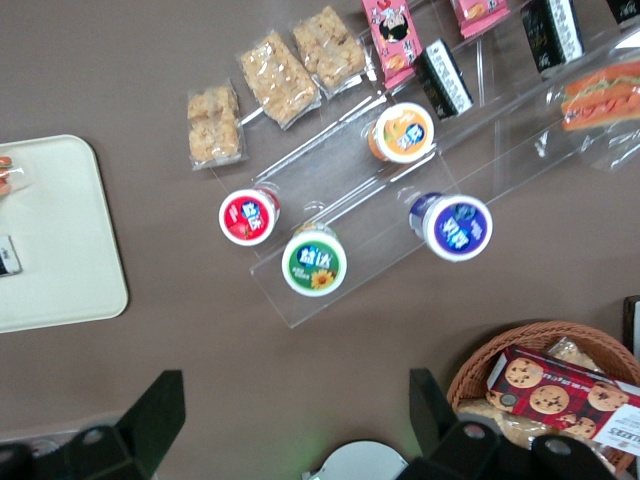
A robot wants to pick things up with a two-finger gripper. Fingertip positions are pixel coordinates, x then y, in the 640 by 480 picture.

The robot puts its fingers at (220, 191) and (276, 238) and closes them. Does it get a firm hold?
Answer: No

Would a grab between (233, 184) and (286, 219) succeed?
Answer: No

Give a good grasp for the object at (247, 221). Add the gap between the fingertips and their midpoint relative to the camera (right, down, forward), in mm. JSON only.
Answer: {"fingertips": [[247, 179], [250, 251]], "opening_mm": 77, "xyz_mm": [-80, -26, 409]}

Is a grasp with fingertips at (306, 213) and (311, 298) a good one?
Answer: Yes

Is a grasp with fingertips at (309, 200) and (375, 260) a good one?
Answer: No

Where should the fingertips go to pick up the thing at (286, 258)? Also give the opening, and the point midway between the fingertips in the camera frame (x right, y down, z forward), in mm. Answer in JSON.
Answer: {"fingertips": [[274, 252], [355, 260]], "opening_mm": 75, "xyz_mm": [-9, 14, 354]}

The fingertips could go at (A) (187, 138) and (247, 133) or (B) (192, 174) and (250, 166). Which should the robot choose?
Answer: A

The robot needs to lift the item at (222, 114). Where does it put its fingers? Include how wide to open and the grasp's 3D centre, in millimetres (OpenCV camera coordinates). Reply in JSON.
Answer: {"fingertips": [[185, 132], [247, 121]], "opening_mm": 84, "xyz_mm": [-142, -150, 505]}

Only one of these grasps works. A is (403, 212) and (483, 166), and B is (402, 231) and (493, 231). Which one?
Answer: B

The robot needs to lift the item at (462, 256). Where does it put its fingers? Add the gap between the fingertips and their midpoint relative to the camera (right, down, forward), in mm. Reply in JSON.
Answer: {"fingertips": [[430, 262], [466, 184]], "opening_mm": 77, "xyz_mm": [112, -15, 347]}

